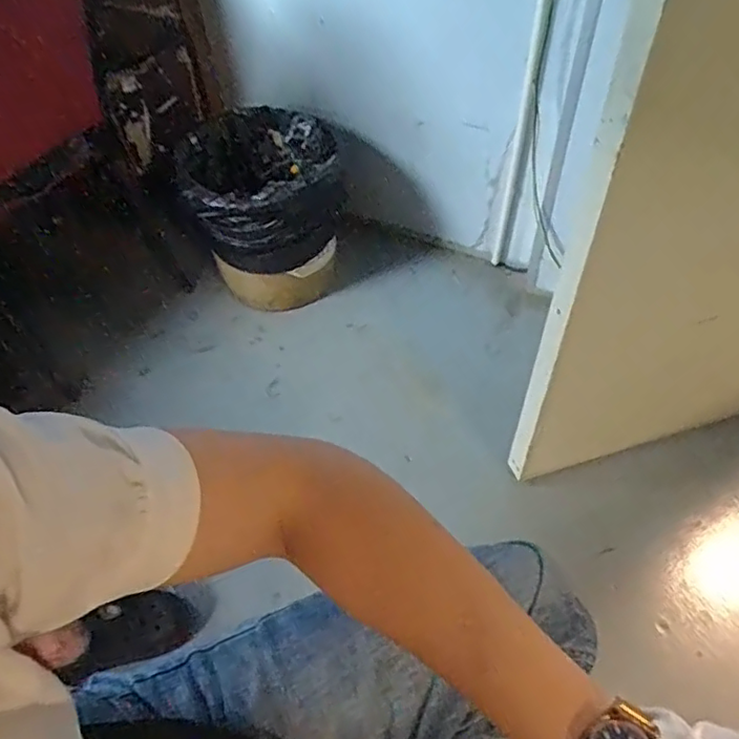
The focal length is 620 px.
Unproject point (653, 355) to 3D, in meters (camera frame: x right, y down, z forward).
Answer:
(0.480, -0.024, 1.049)

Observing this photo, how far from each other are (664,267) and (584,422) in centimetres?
33.8

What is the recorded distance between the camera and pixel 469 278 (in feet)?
5.408

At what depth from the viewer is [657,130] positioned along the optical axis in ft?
2.303

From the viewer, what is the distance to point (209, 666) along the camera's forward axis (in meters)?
0.491

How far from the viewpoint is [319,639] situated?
19.79 inches

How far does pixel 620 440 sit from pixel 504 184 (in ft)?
2.299

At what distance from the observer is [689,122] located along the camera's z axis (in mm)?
727

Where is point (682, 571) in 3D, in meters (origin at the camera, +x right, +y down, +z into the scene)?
(0.566, 0.365, 1.118)

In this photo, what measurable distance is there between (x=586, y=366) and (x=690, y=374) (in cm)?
23.2

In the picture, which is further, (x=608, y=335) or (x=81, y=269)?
(x=608, y=335)

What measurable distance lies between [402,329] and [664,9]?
3.280ft

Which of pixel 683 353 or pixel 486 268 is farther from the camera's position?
pixel 486 268

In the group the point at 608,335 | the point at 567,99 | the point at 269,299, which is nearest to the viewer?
the point at 608,335

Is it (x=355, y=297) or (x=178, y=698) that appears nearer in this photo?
(x=178, y=698)

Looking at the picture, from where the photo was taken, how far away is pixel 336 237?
5.031 feet

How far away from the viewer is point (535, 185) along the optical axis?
1.486 metres

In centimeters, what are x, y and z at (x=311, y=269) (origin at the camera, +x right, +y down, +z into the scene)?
(-14.0, -24.0, 148.4)

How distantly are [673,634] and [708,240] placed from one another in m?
0.654

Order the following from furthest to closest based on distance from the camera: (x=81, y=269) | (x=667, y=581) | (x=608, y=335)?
(x=667, y=581)
(x=608, y=335)
(x=81, y=269)

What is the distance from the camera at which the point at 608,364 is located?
3.408 ft

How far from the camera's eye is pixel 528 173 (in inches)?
58.53

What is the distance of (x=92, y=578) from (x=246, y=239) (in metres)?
1.162
